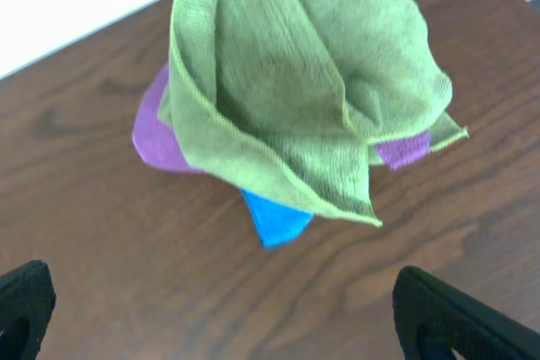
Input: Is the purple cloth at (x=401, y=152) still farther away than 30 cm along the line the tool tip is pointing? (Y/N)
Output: N.
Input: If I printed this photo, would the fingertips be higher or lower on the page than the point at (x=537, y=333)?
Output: Higher.
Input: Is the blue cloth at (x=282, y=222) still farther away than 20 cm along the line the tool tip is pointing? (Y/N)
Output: N.
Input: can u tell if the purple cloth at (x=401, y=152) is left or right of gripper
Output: right
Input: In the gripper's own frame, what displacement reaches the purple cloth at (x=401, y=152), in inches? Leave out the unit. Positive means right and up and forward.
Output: +4.8, -0.8, +5.8
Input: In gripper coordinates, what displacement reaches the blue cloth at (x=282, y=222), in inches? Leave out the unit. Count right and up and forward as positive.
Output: +1.9, -3.5, +6.6
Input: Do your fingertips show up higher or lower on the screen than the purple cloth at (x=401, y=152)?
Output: Lower.
